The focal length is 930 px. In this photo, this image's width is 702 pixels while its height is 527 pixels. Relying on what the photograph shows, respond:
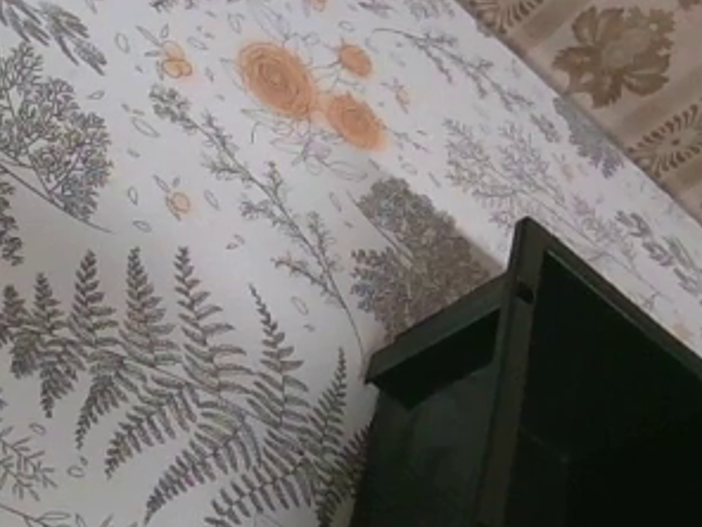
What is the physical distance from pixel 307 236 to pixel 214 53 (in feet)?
0.287

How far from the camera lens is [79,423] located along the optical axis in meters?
0.271

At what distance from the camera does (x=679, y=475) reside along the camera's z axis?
13.56 inches

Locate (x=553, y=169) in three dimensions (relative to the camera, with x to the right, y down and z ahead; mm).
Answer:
(108, -49, 520)

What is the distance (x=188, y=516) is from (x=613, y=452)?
0.183 m

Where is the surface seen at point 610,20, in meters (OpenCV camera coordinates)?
(0.148, -0.139, 0.568)

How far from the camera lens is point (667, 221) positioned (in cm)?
57.4

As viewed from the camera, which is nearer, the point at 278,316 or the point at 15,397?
the point at 15,397

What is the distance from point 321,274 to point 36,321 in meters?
0.124

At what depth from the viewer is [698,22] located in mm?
557

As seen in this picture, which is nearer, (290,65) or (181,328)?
(181,328)

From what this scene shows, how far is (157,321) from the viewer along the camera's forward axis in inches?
12.10

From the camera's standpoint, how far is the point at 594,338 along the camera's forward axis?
0.345 metres

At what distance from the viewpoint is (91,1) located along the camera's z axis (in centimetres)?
35.9

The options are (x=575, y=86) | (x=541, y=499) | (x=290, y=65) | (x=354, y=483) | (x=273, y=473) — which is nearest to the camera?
(x=273, y=473)

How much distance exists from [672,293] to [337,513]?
29.5 centimetres

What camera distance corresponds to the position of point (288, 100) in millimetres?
404

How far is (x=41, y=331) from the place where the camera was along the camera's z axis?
27.8 cm

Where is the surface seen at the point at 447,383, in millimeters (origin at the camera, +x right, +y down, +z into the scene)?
(32, 40, 312)

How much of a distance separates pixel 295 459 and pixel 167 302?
0.230ft

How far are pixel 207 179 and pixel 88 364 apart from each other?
98 mm

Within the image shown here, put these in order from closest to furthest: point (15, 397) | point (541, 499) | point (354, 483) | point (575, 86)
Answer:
point (15, 397) → point (354, 483) → point (541, 499) → point (575, 86)

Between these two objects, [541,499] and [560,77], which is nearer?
[541,499]
